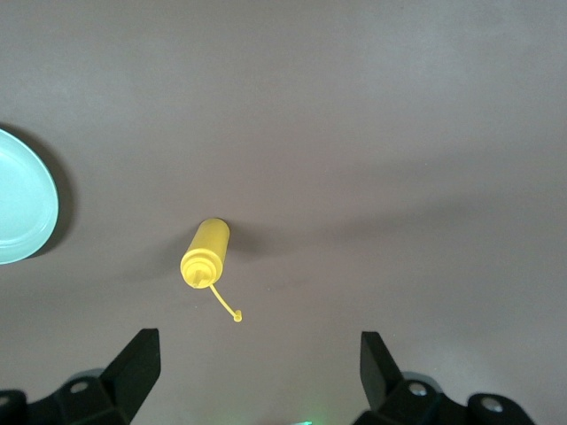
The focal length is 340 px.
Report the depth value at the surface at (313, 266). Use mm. 550
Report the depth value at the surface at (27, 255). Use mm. 481
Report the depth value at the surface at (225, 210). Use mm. 514
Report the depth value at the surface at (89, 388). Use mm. 105
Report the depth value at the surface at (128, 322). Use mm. 550
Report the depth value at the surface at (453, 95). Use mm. 499
